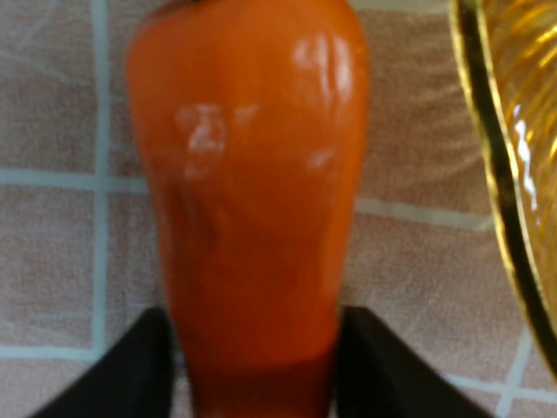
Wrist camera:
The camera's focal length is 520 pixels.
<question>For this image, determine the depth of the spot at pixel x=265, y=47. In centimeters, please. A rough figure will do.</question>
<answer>approximately 8 cm</answer>
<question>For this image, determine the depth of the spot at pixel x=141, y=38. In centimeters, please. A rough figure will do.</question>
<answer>approximately 8 cm</answer>
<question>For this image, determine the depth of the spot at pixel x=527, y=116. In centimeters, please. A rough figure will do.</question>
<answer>approximately 11 cm</answer>
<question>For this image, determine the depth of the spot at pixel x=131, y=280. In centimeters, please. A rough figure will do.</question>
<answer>approximately 11 cm</answer>
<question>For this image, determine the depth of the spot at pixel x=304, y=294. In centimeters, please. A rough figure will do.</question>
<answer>approximately 9 cm</answer>
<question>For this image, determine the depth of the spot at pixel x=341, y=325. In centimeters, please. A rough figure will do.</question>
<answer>approximately 11 cm</answer>
